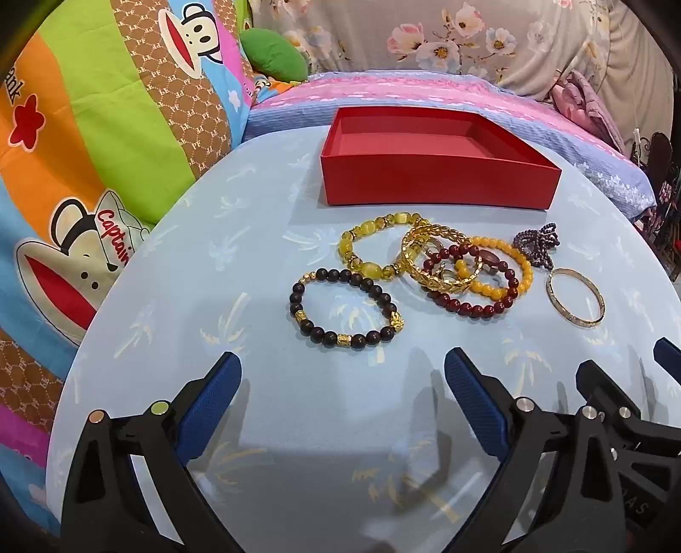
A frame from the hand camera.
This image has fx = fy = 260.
- The red box at column 439, row 185 is how far from the camera in mm?
- 208 millimetres
- The round counter at column 179, row 272 is how far from the camera in mm?
- 193 millimetres
- Quick one: depth of the surface at column 282, row 344 in mm?
- 144 millimetres
- For this image, determine the depth of the surface at column 453, row 411. Answer in mm.
- 108 millimetres
- Is it the surface at column 384, row 329 or the surface at column 176, row 191 that's closer to the camera?
- the surface at column 384, row 329
- What depth would a depth sensor at the camera report for the surface at column 378, row 390 in mm?
- 121 millimetres
